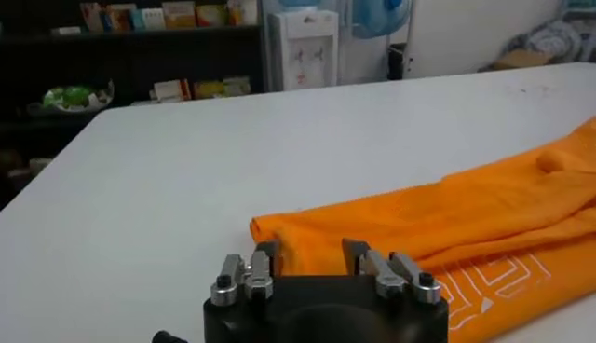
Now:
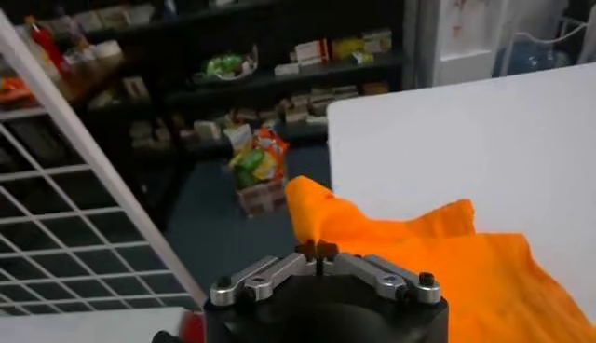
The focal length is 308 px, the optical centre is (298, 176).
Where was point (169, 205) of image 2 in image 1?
out of view
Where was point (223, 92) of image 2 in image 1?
[64, 125]
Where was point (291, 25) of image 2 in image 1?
[151, 64]
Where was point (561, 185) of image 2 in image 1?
[261, 164]
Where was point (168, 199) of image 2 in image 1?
out of view
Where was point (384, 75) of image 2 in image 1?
hidden
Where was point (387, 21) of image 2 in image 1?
[247, 69]
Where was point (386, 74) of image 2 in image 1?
hidden
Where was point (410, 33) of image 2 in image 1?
[266, 80]
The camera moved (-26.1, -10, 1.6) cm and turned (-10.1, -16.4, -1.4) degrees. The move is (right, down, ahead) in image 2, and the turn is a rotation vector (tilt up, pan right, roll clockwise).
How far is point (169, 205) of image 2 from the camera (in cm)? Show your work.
In image 1: out of view, so can't triangulate
Estimated depth ≈ 168.1 cm
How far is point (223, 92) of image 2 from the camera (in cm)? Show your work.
In image 1: (64, 125)
Lens distortion: small
Corrected for the turn = (64, 125) rotated by (10.1, 16.4, 1.4) degrees = (176, 75)
Parallax in x = 176 − 223 = -47 px
Pixels from centre = 176 − 298 = -122 px
Depth = (focal length × move right − pixels from centre × move ahead) / parallax = (308 × (-26.1) − (-122) × 1.6) / (-47) = (-8038.8 − (-195.2)) / (-47) = -7843.6 / (-47) = 166.9 cm
